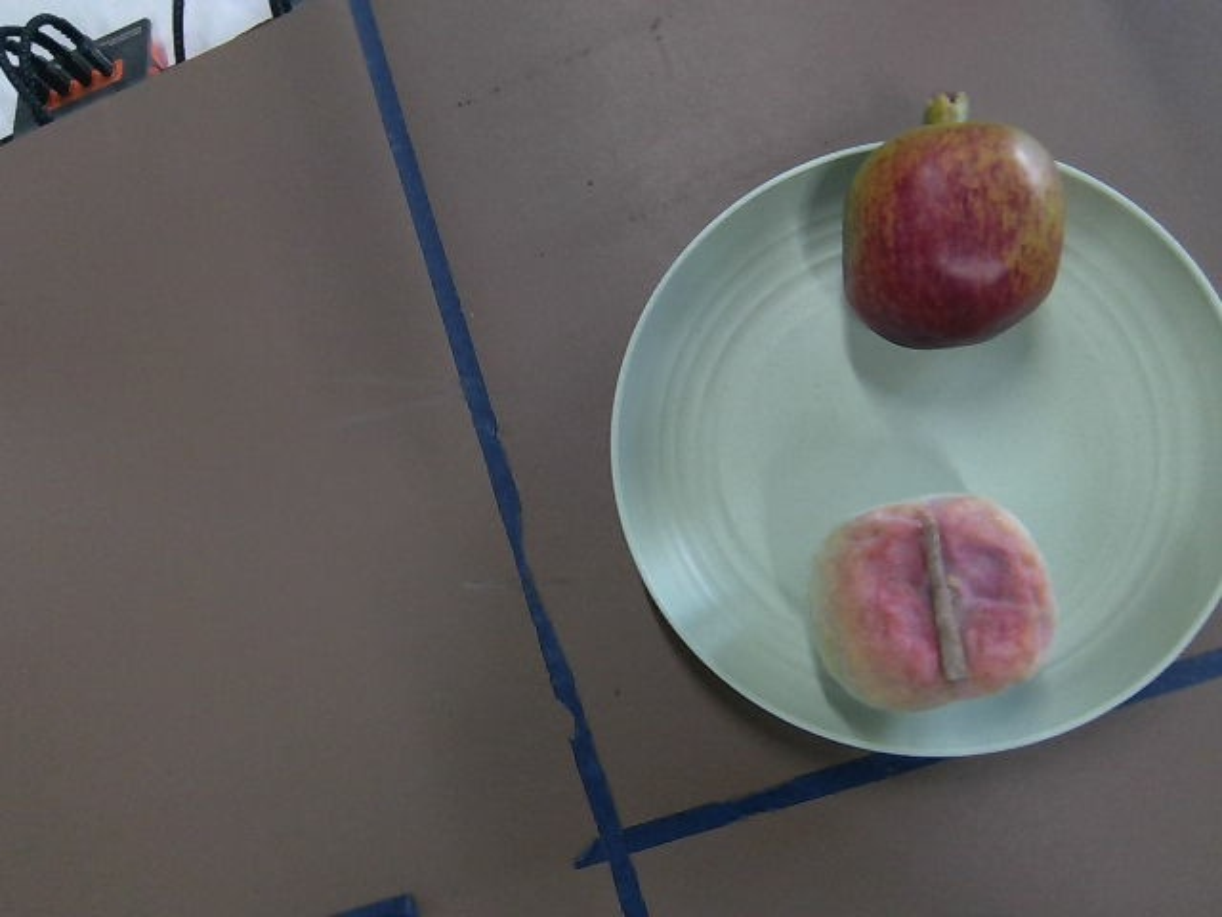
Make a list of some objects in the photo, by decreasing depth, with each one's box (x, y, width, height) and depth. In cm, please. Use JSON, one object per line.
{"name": "light green plate", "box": [611, 147, 611, 608], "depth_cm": 35.7}
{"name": "pink flat peach", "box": [813, 495, 243, 216], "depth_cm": 27.4}

